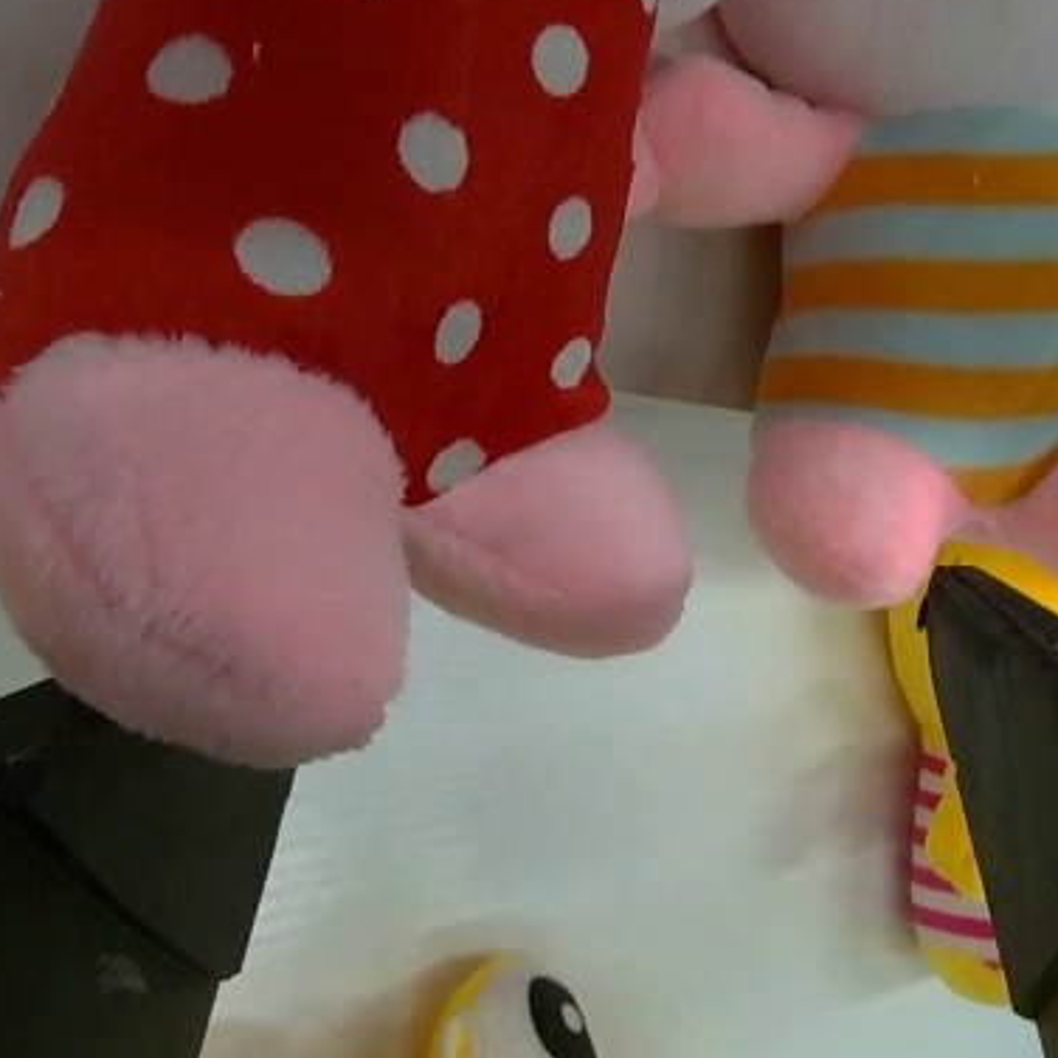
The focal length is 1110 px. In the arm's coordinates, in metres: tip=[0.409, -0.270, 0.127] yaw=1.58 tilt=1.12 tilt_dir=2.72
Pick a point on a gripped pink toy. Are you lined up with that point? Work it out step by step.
Gripped pink toy: pixel (336, 4)
Spot straight below the gripper: (294, 572)
Offset right in the picture ≈ -0.055 m, after correcting for the viewing angle (in raw pixels, the point is right of the landing spot)
Offset up in the picture ≈ 0.054 m
Picture right, in the arm's axes = (cos(yaw), sin(yaw)) = (cos(1.58), sin(1.58)) = (-0.009, 1.000)
Picture up, in the arm's axes = (-sin(yaw), cos(yaw)) = (-1.000, -0.009)
Move = offset right * picture right + offset up * picture up = -0.055 * (-0.009, 1.000) + 0.054 * (-1.000, -0.009) = (-0.054, -0.055) m
Goal = tip + move = (0.409, -0.270) + (-0.054, -0.055) = (0.355, -0.325) m
Distance to move = sqrt((-0.054)^2 + (-0.055)^2) = 0.077 m
Lined up (within 0.02 m)? 0.077 >= 0.02, so no
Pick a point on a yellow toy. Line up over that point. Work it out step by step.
Yellow toy: pixel (949, 904)
Spot straight below the gripper: (294, 572)
Offset right in the picture ≈ 0.195 m
Offset up in the picture ≈ -0.105 m
Picture right, in the arm's axes = (cos(yaw), sin(yaw)) = (cos(1.58), sin(1.58)) = (-0.009, 1.000)
Picture up, in the arm's axes = (-sin(yaw), cos(yaw)) = (-1.000, -0.009)
Move = offset right * picture right + offset up * picture up = 0.195 * (-0.009, 1.000) + (-0.105) * (-1.000, -0.009) = (0.103, 0.196) m
Goal = tip + move = (0.409, -0.270) + (0.103, 0.196) = (0.512, -0.074) m
Distance to move = sqrt(0.103^2 + 0.196^2) = 0.221 m
Lined up to begin with (within 0.02 m)? 0.221 >= 0.02, so no
